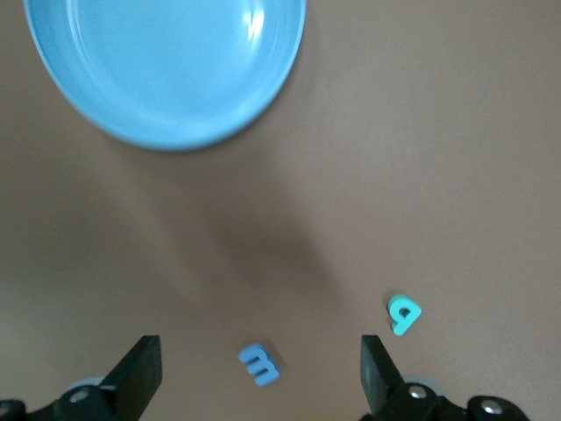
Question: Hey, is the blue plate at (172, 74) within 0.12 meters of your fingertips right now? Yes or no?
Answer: No.

